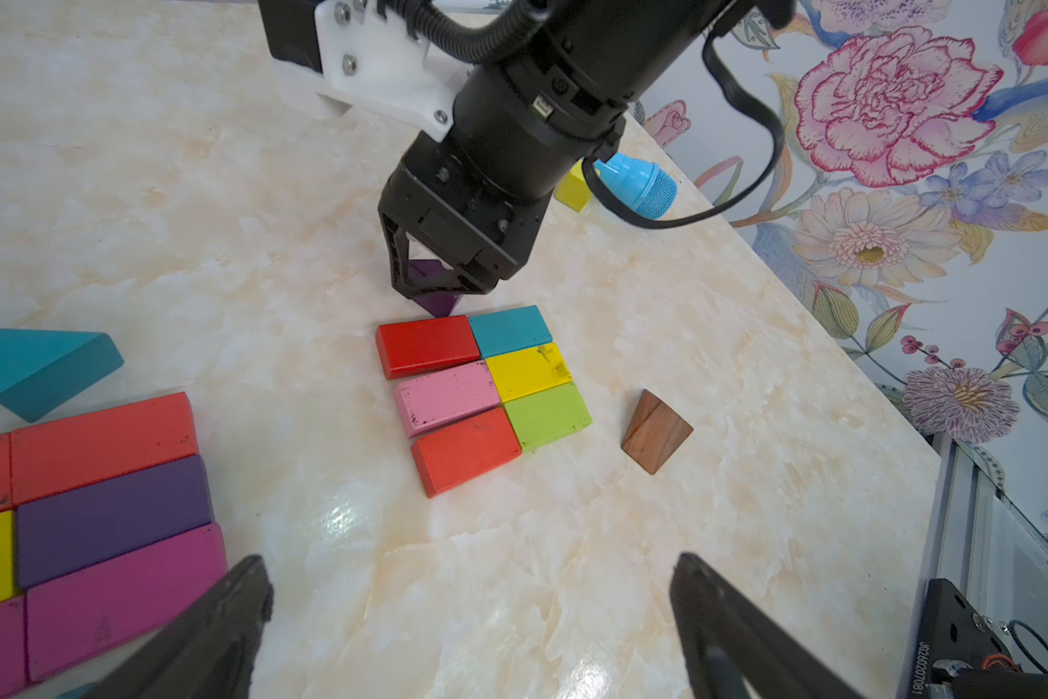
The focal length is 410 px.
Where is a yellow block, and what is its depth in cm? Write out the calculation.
Location: (525, 372)
Edges: (523, 350), (536, 392)
Span in pixels = √((536 − 523)² + (392 − 350)²) = 44 px
Real span ≈ 2.8 cm
Distance from the camera = focal length × real span ÷ span in pixels = 410 × 2.8 ÷ 44 = 26.1 cm
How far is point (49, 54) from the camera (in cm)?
27.0
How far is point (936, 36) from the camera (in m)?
0.38
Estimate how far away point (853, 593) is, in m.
0.31
